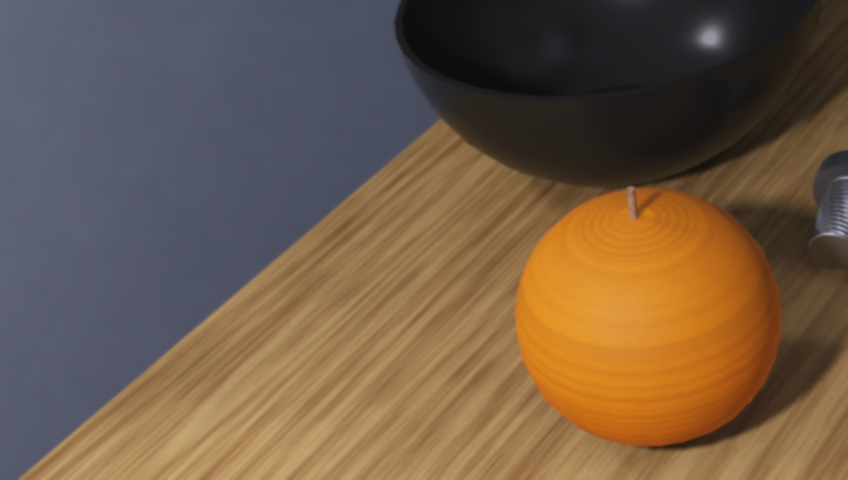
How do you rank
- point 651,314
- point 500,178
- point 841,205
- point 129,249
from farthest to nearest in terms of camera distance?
point 129,249, point 500,178, point 841,205, point 651,314

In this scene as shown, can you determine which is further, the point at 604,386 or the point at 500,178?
the point at 500,178

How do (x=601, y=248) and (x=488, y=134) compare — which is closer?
(x=601, y=248)

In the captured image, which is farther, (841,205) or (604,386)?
(841,205)

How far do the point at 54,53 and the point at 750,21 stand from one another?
46.1 centimetres

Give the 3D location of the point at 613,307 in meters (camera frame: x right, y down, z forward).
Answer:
(0.053, 0.019, 0.413)

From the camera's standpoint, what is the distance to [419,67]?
0.541 meters

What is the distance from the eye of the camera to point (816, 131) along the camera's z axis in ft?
1.898

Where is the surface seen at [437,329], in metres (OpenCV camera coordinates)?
(0.005, 0.032, 0.522)

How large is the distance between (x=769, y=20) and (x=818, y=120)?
0.045 meters

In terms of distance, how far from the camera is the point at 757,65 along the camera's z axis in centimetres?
50.9

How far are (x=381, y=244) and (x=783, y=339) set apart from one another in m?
0.163

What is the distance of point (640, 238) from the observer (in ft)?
1.380

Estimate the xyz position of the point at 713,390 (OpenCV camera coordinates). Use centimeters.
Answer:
(8.2, 4.2, 41.7)

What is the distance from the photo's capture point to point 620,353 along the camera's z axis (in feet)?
1.352

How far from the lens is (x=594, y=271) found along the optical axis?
1.373 feet

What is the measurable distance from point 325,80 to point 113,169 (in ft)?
0.673

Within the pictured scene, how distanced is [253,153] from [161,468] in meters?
0.582

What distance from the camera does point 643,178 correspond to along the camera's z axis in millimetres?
544

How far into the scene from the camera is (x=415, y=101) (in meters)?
1.190

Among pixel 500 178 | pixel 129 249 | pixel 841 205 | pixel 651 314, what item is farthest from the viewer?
pixel 129 249

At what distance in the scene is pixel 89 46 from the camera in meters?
0.915

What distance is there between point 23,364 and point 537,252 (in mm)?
572
